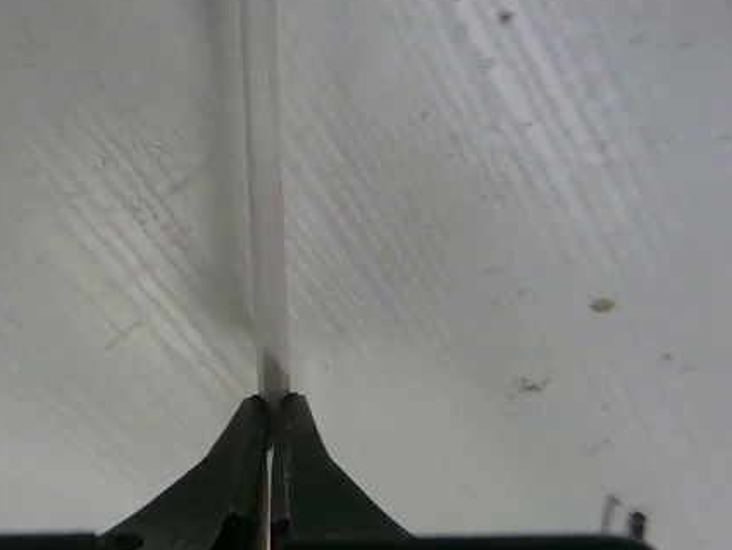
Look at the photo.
The distance from the camera to the point at (676, 328) is seventeen centimetres.
The distance between the camera and the point at (252, 364) comes out to sixteen centimetres.
In camera coordinates, the point at (190, 128) has a depth of fourteen centimetres.
The distance of the point at (288, 106) from the point at (190, 128) is about two centimetres.
distance from the point at (676, 328) to the point at (376, 347) is roughly seven centimetres
